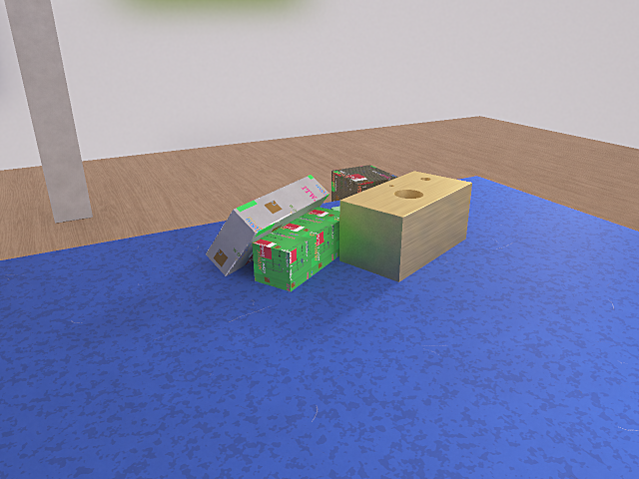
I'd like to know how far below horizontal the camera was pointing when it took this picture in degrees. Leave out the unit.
23
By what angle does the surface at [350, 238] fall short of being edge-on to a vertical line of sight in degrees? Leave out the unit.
0
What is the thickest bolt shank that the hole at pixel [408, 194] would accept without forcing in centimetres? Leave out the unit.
3.2
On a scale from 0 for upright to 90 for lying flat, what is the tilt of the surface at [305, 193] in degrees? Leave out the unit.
53
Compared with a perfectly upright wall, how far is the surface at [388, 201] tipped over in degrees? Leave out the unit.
90
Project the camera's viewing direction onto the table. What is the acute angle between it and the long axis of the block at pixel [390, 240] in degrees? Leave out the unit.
41
